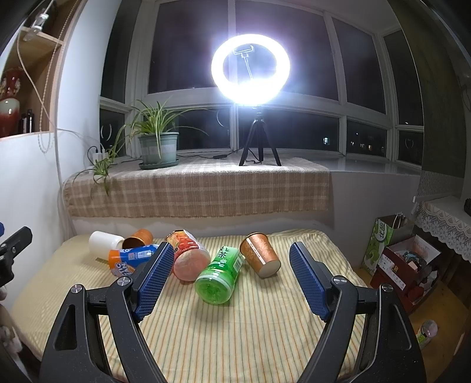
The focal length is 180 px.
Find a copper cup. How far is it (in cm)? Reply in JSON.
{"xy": [255, 247], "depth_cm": 35.9}
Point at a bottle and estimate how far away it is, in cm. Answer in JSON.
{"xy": [215, 285], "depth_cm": 26.4}
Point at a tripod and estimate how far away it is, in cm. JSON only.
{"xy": [259, 125], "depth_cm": 52.9}
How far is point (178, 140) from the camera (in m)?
1.189
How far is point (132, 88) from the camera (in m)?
0.960
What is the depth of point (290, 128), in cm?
121.9
